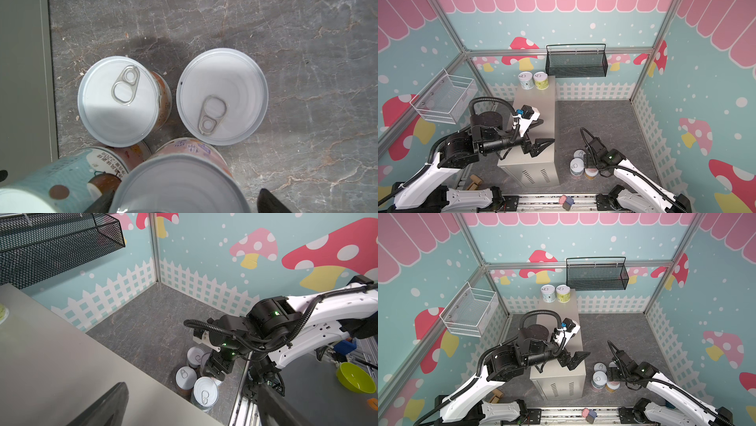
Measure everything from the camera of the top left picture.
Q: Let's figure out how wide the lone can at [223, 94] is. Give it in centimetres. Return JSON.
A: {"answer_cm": 7.6}
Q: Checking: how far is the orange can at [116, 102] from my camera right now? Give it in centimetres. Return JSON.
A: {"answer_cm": 14.3}
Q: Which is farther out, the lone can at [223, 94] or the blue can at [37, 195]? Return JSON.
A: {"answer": "lone can"}
